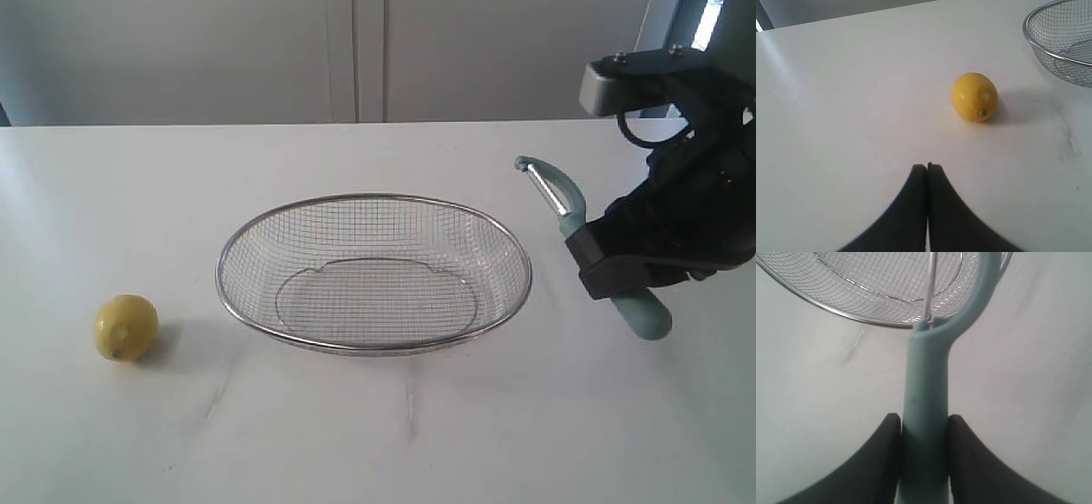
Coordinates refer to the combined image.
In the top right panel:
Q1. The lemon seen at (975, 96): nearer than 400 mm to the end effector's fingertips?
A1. Yep.

